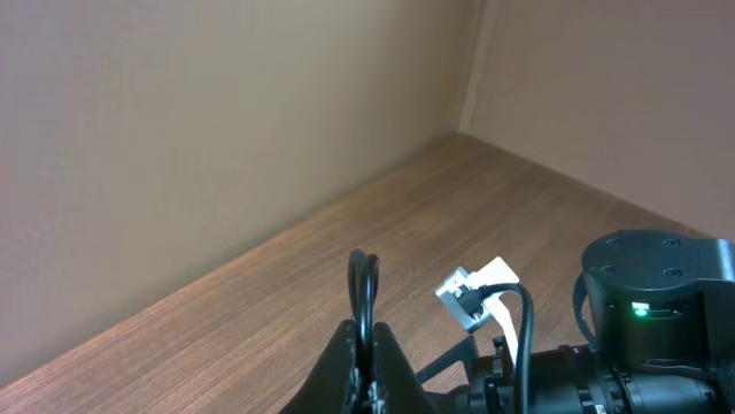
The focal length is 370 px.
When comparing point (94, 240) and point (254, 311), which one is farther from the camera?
point (254, 311)

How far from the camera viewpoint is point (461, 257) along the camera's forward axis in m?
0.618

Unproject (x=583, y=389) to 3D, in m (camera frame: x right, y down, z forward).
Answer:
(0.131, 0.110, 0.223)

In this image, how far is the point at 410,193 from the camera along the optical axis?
75.0 cm

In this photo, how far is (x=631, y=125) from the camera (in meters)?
0.709

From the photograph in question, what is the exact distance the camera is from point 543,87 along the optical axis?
31.24 inches

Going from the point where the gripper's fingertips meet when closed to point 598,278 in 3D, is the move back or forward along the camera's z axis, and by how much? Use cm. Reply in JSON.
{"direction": "forward", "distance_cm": 10.8}

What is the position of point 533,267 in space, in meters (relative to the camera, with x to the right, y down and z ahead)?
(0.270, 0.097, 0.606)

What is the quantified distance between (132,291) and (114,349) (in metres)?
0.075

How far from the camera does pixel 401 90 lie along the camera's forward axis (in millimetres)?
732

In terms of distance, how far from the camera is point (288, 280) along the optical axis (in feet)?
1.850

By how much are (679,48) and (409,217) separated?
53.5cm

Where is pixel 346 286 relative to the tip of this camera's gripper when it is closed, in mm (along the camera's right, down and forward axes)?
(-32, 84, 460)

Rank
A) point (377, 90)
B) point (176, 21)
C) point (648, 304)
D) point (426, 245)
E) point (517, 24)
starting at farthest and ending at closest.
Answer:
point (517, 24) > point (377, 90) > point (426, 245) > point (176, 21) > point (648, 304)

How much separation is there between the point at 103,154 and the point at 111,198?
55 millimetres

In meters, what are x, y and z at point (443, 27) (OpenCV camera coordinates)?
(0.150, -0.359, 0.736)

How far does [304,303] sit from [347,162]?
0.291m

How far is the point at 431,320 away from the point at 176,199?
381mm

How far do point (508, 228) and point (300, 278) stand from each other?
15.06 inches

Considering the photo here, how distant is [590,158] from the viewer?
78.6 cm

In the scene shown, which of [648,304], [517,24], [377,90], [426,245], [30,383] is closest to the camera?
[648,304]

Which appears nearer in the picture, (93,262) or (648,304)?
(648,304)

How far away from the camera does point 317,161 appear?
0.653m

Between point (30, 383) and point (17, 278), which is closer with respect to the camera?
point (17, 278)

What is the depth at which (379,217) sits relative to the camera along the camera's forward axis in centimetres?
68.7

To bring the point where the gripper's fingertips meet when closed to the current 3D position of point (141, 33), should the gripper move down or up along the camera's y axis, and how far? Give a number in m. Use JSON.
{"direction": "up", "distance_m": 0.211}

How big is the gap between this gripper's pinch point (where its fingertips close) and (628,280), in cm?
17.2
